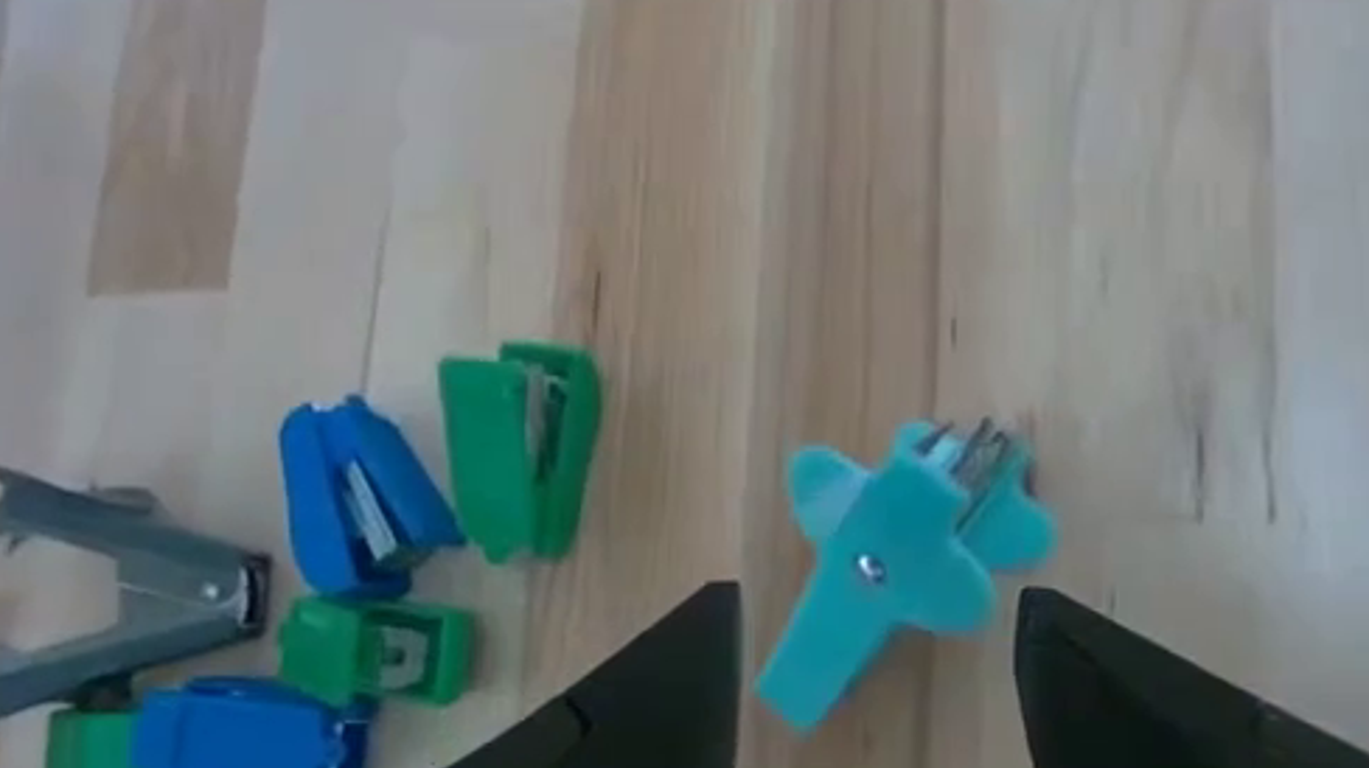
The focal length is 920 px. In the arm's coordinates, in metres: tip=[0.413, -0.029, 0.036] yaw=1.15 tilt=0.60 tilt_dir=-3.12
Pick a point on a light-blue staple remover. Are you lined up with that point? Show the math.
Light-blue staple remover: pixel (885, 561)
Where the gripper would land, going straight down: (904, 621)
Error right in the picture ≈ -0.002 m
Error up in the picture ≈ 0.008 m
Picture right, in the arm's axes = (cos(yaw), sin(yaw)) = (cos(1.15), sin(1.15)) = (0.408, 0.913)
Picture up, in the arm's axes = (-sin(yaw), cos(yaw)) = (-0.913, 0.408)
Move = error right × picture right + error up × picture up = -0.002 × (0.408, 0.913) + 0.008 × (-0.913, 0.408) = (-0.008, 0.001) m
Target = tip + move = (0.413, -0.029) + (-0.008, 0.001) = (0.405, -0.028) m
Distance to move = √((-0.008)² + 0.001²) = 0.008 m
Lined up (within 0.02 m)? 0.008 < 0.02, so yes
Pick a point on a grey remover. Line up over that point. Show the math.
Grey remover: pixel (189, 590)
Where the gripper would land, going straight down: (904, 621)
Error right in the picture ≈ -0.152 m
Error up in the picture ≈ 0.006 m
Picture right, in the arm's axes = (cos(yaw), sin(yaw)) = (cos(1.15), sin(1.15)) = (0.408, 0.913)
Picture up, in the arm's axes = (-sin(yaw), cos(yaw)) = (-0.913, 0.408)
Move = error right × picture right + error up × picture up = -0.152 × (0.408, 0.913) + 0.006 × (-0.913, 0.408) = (-0.067, -0.136) m
Target = tip + move = (0.413, -0.029) + (-0.067, -0.136) = (0.346, -0.165) m
Distance to move = √((-0.067)² + (-0.136)²) = 0.152 m
Lined up before moving (within 0.02 m)? 0.152 ≥ 0.02, so no
